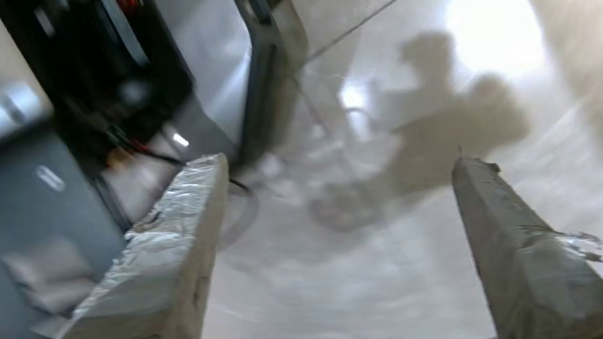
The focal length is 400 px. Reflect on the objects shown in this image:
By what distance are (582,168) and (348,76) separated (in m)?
0.37

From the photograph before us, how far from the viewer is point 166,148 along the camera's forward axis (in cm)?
52.7

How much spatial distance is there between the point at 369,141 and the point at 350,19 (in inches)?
7.61

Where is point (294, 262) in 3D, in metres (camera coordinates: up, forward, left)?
(-0.182, 0.771, 0.015)

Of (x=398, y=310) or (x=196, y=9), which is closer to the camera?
(x=196, y=9)

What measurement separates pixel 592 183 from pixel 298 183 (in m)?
0.46

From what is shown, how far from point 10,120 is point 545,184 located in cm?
66.1

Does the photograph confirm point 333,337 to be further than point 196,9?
Yes

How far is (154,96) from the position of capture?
1.665 feet

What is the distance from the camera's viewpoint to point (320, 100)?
681mm

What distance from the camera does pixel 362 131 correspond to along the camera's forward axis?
664mm

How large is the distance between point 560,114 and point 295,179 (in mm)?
423

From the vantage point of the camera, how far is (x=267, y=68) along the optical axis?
47.8 centimetres

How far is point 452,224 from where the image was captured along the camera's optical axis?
2.131ft

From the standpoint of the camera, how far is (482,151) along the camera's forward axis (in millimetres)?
605

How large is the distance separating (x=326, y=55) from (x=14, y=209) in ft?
1.56

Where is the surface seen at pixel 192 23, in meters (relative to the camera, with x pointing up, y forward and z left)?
(0.170, 0.474, 0.127)

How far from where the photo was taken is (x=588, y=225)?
1.880 ft

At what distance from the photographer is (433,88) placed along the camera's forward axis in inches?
23.86

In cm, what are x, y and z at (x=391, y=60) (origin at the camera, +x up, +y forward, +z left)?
(16.7, 61.9, -13.7)

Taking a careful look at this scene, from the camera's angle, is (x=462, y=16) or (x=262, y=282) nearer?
(x=462, y=16)
